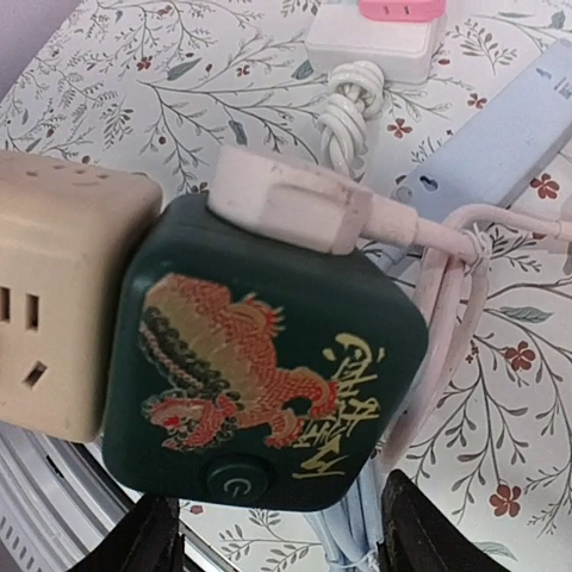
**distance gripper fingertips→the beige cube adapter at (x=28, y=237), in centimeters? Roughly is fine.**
8cm

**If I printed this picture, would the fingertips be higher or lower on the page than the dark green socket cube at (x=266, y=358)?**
lower

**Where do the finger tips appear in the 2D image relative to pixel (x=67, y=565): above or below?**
above

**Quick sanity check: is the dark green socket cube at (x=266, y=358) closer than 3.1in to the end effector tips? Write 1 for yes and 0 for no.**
1

